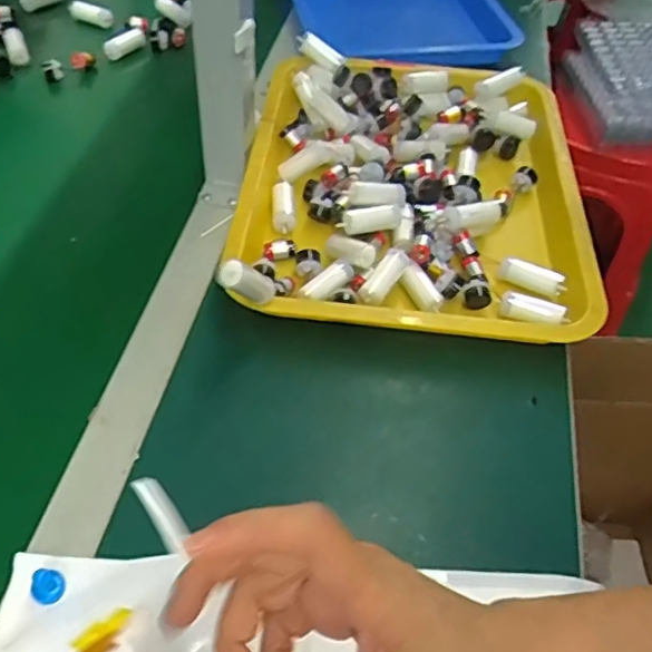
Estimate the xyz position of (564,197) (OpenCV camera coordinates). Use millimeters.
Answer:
(216, -116, 589)

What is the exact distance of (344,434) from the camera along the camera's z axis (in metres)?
0.453

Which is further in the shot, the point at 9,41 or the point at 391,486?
the point at 9,41

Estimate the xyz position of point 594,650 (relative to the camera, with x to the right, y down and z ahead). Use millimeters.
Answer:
(114, 137, 270)

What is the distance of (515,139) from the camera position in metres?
0.660

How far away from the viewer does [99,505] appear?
407mm

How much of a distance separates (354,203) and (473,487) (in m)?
0.263

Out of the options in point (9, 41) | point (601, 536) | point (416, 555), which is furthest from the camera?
point (601, 536)

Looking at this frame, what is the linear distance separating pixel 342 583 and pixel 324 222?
39.8cm

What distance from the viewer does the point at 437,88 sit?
69.1 centimetres

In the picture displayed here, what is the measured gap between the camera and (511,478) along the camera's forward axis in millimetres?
443

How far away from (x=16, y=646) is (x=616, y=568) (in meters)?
1.284

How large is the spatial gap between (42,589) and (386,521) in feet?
0.690

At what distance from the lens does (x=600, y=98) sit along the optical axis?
1180 mm

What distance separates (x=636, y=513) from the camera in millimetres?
1079

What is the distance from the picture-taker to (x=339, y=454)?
44.2cm

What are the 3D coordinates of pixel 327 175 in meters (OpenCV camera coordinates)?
(0.001, -0.138, 0.590)

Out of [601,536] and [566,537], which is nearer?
[566,537]

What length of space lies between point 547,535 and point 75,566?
29.6 centimetres

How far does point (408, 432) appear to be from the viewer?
457 mm

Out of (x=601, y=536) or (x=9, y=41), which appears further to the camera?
(x=601, y=536)

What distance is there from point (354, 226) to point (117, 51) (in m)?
0.425

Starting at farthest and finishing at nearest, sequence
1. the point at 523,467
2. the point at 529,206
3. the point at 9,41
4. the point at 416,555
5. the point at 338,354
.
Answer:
the point at 9,41 > the point at 529,206 > the point at 338,354 > the point at 523,467 > the point at 416,555
